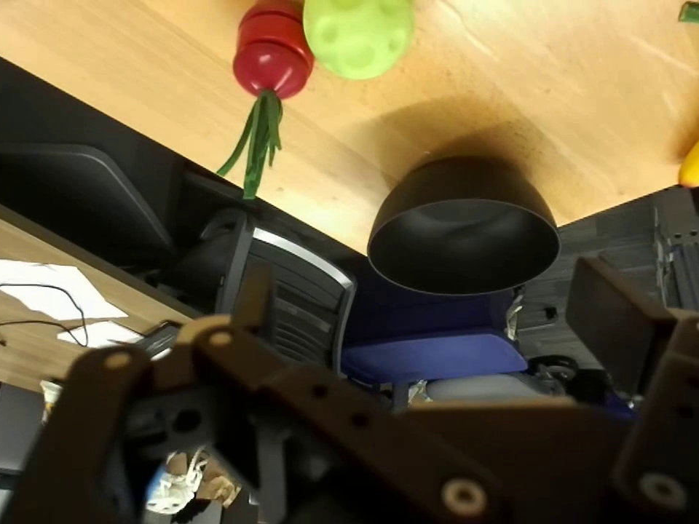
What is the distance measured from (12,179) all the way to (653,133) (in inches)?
52.40

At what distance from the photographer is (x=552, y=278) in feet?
7.487

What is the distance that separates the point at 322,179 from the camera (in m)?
0.493

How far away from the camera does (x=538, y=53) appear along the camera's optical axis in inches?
14.19

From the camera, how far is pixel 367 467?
0.237ft

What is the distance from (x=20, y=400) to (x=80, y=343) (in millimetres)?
859

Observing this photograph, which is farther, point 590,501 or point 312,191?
point 312,191

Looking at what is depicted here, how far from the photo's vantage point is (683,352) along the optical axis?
0.101 m

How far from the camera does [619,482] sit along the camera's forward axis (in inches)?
2.72

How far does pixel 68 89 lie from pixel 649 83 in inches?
17.00

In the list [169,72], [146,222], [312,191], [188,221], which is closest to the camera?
[169,72]

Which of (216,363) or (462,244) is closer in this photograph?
(216,363)

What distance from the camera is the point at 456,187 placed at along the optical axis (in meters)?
0.416

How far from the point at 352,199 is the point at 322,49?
0.223 metres

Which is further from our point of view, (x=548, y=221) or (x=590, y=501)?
(x=548, y=221)

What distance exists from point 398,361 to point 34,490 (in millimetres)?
2126

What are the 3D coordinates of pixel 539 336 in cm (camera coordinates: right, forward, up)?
(92.6, 261.1, -36.3)

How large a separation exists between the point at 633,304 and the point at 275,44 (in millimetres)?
264

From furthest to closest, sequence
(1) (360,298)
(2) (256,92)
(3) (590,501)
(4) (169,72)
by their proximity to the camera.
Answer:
1. (1) (360,298)
2. (4) (169,72)
3. (2) (256,92)
4. (3) (590,501)

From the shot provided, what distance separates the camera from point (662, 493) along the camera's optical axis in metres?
0.069

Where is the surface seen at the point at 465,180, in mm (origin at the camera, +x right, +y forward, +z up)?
(91, 421, 64)

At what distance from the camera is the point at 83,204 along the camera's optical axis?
1.333 metres

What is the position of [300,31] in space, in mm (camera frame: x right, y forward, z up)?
(-30, 326, 141)
